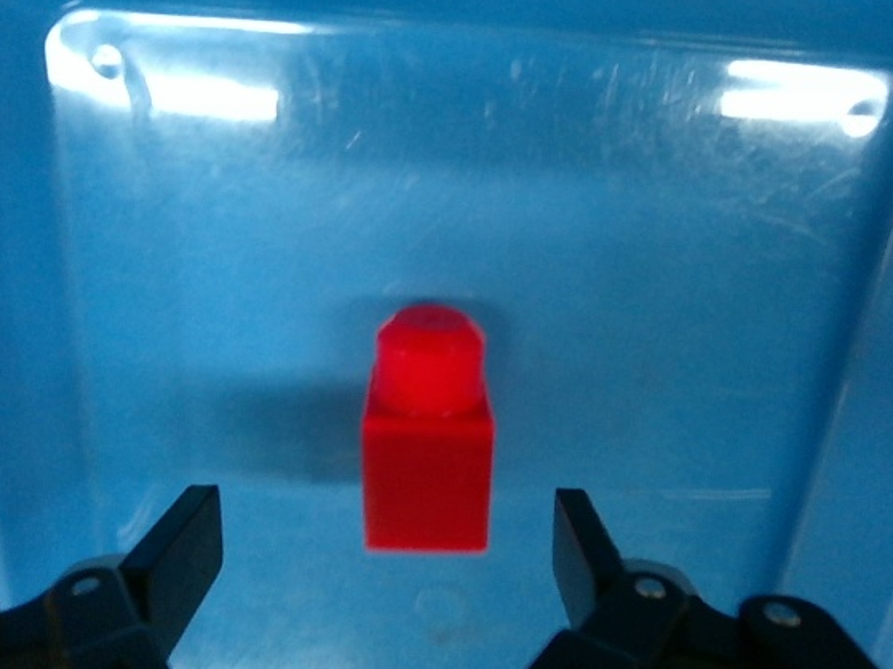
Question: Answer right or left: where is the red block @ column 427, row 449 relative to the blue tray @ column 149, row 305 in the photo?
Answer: right

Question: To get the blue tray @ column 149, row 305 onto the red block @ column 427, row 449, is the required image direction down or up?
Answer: down

